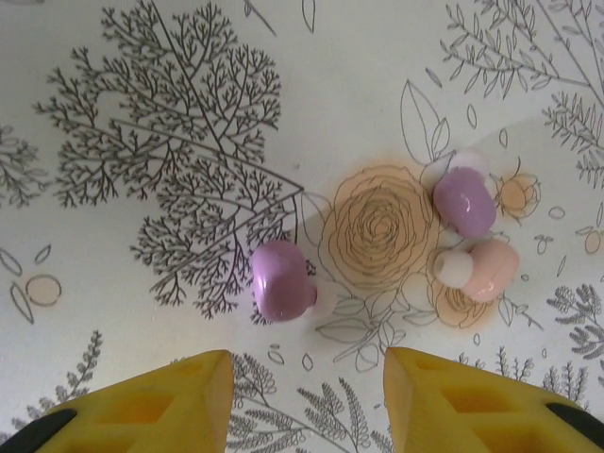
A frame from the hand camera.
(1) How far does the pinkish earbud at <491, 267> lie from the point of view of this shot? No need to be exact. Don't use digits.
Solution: four inches
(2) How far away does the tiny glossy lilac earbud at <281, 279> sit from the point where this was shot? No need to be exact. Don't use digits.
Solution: four inches
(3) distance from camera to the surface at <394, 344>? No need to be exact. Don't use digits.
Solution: five inches
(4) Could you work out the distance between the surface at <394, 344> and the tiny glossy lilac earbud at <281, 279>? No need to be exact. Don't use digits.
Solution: two inches
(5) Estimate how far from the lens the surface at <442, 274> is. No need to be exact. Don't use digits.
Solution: five inches
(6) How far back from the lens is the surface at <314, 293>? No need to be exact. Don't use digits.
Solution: four inches
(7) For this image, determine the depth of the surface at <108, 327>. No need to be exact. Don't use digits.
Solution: four inches
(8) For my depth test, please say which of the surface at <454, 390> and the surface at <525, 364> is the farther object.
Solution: the surface at <525, 364>
